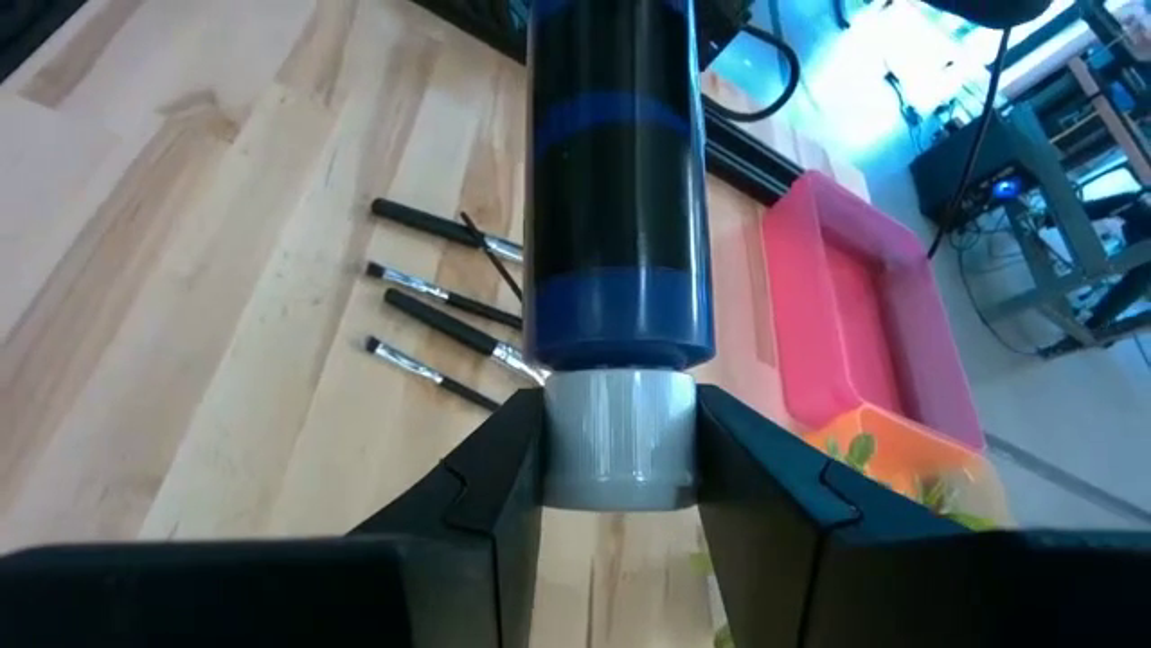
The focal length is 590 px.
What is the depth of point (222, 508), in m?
0.26
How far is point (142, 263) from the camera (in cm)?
28.5
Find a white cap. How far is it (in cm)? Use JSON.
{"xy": [621, 411], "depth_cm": 9.0}
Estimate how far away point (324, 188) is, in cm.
35.9
